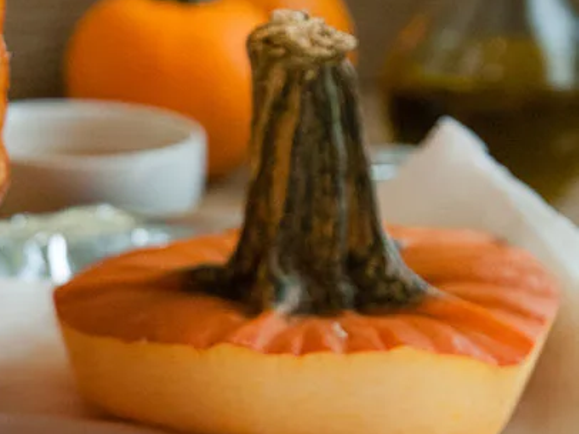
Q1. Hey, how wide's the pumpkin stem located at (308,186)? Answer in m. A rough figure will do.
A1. Maybe 0.03 meters.

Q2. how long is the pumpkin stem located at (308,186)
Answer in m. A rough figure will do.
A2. About 0.08 meters.

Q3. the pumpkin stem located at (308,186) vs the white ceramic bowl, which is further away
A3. My answer is the white ceramic bowl.

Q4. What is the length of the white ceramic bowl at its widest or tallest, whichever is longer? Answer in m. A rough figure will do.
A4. Estimated 0.07 meters.

